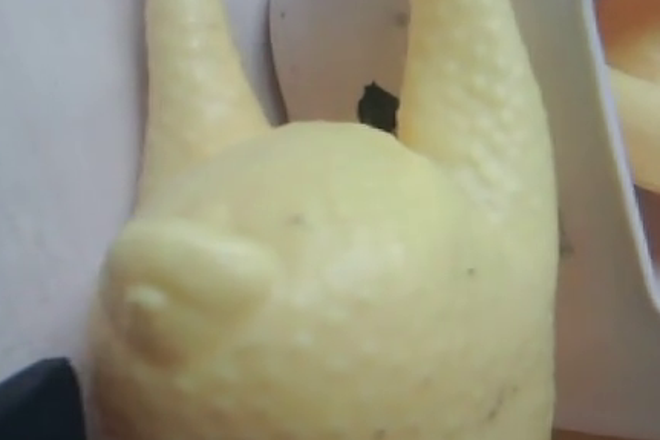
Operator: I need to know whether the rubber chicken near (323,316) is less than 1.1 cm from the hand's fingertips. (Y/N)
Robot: N
